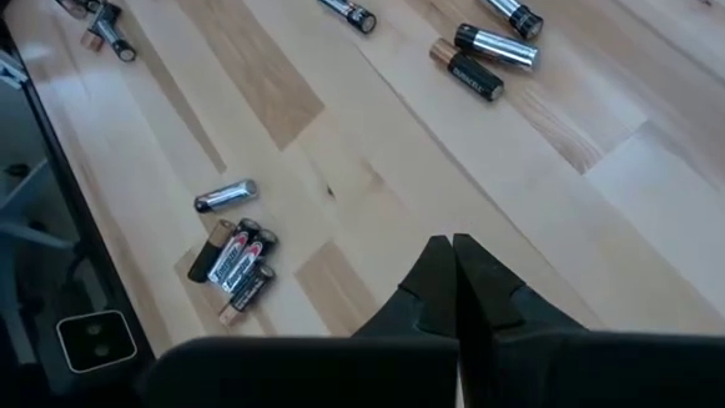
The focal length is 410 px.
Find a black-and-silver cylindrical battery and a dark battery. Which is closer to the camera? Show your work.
Black-and-silver cylindrical battery: pixel (478, 40), depth ~ 23.3 cm
Dark battery: pixel (220, 235), depth ~ 28.9 cm
Depths: 23.3 < 28.9
Closer: black-and-silver cylindrical battery
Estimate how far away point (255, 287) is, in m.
0.273
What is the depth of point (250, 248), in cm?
27.7
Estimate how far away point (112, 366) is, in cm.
28.8
